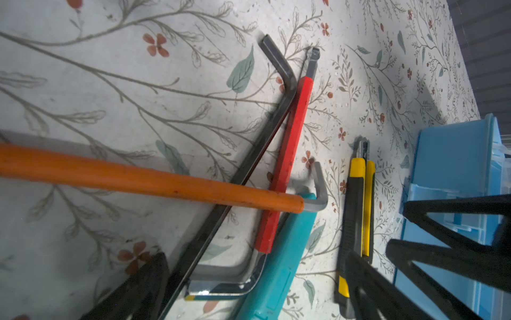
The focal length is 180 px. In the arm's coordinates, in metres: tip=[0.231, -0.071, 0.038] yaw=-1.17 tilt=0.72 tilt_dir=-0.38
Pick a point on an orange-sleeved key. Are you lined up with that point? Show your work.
Orange-sleeved key: pixel (138, 177)
Where the gripper would land, going straight down: (230, 243)
Error right in the image ≈ -0.051 m
Error up in the image ≈ 0.043 m
Image right, in the arm's axes = (cos(yaw), sin(yaw)) = (cos(-1.17), sin(-1.17)) = (0.390, -0.921)
Image up, in the arm's axes = (-sin(yaw), cos(yaw)) = (0.921, 0.390)
Move = error right × image right + error up × image up = -0.051 × (0.390, -0.921) + 0.043 × (0.921, 0.390) = (0.020, 0.064) m
Target = tip + move = (0.231, -0.071) + (0.020, 0.064) = (0.251, -0.007) m
Length of the move = √(0.020² + 0.064²) = 0.067 m
Lined up (within 0.02 m)? 0.067 ≥ 0.02, so no
